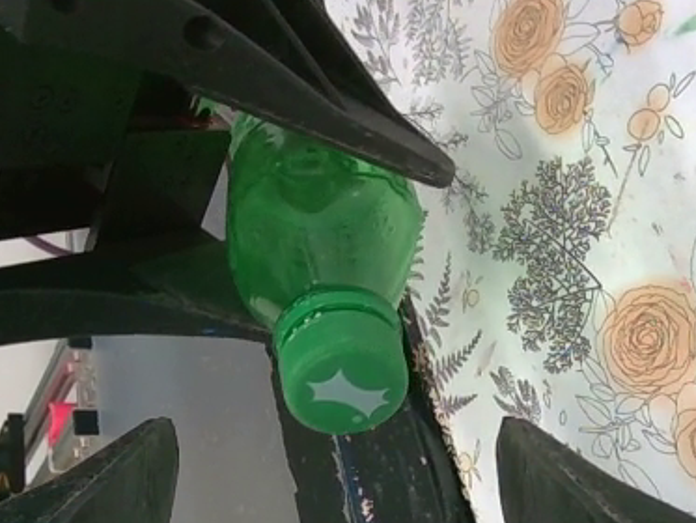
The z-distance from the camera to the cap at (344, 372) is 16.5 cm.
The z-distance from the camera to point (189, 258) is 24.6 cm.
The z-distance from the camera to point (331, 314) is 17.3 cm.
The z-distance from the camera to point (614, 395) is 26.1 cm.
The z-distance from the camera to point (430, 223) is 36.1 cm.
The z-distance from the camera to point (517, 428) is 13.3 cm.
